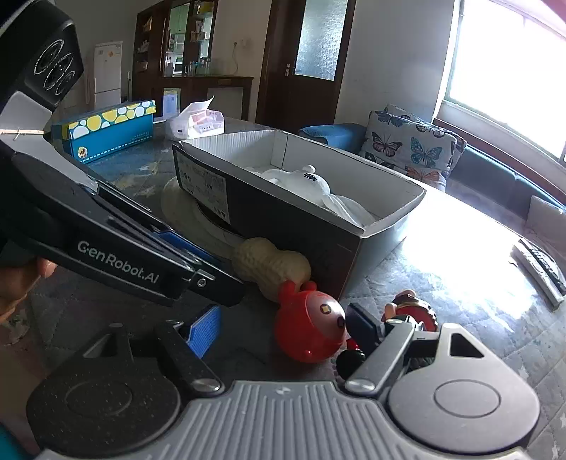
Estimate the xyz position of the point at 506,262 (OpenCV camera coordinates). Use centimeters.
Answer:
(38.2, 3.0, 32.6)

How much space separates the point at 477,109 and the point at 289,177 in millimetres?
2628

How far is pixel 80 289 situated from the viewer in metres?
0.185

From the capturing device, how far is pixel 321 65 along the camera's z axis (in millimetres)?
2114

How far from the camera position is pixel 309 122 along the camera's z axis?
2273 mm

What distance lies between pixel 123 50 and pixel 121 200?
194.75 inches

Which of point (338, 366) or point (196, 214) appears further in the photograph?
point (196, 214)

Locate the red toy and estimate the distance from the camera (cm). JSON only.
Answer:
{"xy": [311, 325], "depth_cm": 13.2}

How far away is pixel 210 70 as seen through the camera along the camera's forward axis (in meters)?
2.365

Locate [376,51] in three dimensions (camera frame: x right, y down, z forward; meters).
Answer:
(0.720, -1.470, 1.509)

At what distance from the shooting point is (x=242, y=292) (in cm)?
16.2

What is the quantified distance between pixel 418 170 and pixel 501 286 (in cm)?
131.8

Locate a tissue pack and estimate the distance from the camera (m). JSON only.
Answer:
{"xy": [196, 123], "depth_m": 0.522}

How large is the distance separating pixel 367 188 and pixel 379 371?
0.328 metres

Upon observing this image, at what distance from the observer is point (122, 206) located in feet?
0.459

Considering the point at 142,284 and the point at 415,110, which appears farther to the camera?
the point at 415,110

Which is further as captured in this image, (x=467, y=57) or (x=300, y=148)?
(x=467, y=57)

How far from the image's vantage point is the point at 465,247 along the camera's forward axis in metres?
0.338

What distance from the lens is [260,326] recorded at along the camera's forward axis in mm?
195
